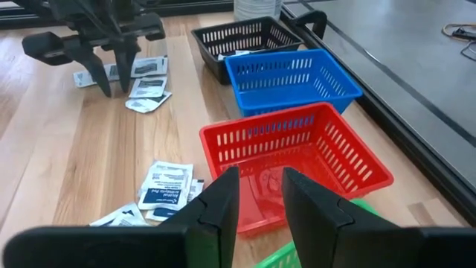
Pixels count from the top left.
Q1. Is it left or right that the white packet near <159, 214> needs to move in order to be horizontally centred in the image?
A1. right

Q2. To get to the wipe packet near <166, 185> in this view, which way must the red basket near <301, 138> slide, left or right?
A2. left

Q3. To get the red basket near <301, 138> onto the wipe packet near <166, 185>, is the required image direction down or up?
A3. down

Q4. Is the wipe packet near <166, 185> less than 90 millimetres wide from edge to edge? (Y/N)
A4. Y

